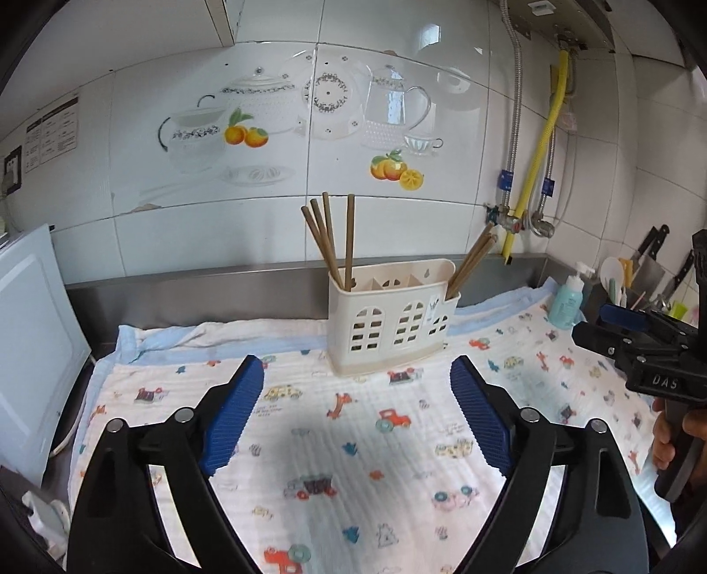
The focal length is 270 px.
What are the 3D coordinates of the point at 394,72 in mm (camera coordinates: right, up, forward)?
(61, 339, 333)

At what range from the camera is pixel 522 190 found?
0.509m

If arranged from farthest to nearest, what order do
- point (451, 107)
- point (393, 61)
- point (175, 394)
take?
point (451, 107)
point (393, 61)
point (175, 394)

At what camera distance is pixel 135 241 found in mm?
330

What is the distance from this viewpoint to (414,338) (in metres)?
0.385

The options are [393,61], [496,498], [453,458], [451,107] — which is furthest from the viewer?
[451,107]

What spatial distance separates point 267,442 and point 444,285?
0.975 feet

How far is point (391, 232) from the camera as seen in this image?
471mm

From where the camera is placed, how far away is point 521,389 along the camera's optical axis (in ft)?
1.159

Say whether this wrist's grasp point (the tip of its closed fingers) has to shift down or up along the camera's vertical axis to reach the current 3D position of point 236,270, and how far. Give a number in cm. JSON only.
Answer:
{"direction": "up", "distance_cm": 5.8}

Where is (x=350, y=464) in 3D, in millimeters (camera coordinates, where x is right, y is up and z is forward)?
(-6, -197, 252)

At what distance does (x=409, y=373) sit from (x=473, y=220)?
0.334 metres

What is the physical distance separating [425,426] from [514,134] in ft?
1.718

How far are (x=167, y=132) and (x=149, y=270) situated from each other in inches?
8.88

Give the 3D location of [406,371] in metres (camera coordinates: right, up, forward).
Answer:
(0.075, -0.128, 0.390)

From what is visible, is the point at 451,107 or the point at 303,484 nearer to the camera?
the point at 303,484

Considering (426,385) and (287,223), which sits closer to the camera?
(426,385)

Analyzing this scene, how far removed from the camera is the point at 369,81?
0.333m

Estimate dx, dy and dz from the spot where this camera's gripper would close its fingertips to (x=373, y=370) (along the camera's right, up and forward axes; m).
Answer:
(0.026, -0.090, 0.255)

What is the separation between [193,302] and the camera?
387mm

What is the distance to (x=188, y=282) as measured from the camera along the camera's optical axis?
14.58 inches

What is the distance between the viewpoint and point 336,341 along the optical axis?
0.356 m

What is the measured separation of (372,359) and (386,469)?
16.0cm

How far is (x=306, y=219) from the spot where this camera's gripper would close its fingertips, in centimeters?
21.0

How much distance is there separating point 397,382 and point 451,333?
169mm

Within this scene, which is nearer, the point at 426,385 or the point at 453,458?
the point at 453,458

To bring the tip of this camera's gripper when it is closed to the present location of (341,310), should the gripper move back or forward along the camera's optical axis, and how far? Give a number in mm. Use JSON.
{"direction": "forward", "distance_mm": 191}
